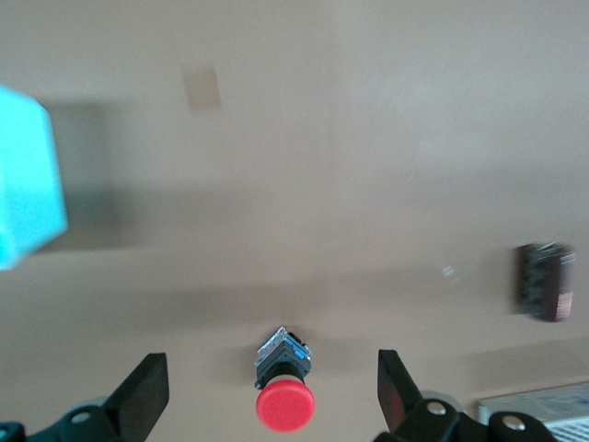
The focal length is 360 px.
Query: Is the surface at 530,93 more remote from the camera than the red button near 284,401? Return a boolean.
Result: True
Query: What is the depth value of the surface at 452,208? In mm, please. Roughly is fine.
Result: About 286 millimetres.
Query: Could you work out the distance between the red button near 284,401 and the surface at 403,145? In mm, please. Roughly is fine.
Result: About 200 millimetres.
Query: What's the camera's distance to the surface at 109,152? In mm, please. Roughly is fine.
Result: About 255 millimetres.
Query: Where along the depth axis is the surface at 403,145, counting from the camera? In mm, please. Roughly is fine.
Result: About 272 millimetres.
